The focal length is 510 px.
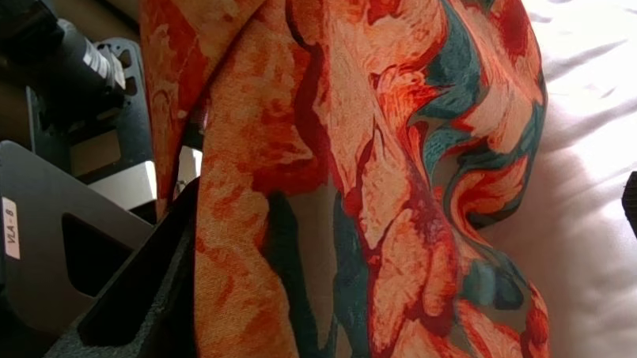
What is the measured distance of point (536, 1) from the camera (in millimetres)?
454

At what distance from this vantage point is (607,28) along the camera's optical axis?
41.0 cm

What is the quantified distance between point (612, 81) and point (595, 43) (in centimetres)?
4.1

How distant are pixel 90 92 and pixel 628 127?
584 millimetres

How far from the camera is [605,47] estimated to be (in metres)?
0.41

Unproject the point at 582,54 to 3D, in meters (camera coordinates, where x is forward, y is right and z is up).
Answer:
(0.414, 0.225, 0.107)

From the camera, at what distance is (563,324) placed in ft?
1.13

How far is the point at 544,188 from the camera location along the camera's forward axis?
388mm

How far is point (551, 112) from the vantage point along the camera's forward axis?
0.41 m

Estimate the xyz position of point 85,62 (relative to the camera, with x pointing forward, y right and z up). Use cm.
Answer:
(63.6, -26.5, 13.3)

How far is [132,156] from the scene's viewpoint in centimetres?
62.1

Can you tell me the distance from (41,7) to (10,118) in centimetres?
123.1

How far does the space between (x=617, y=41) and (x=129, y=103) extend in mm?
549

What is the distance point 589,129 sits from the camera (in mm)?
388

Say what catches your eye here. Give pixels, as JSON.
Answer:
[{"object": "shirt", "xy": [361, 238]}]
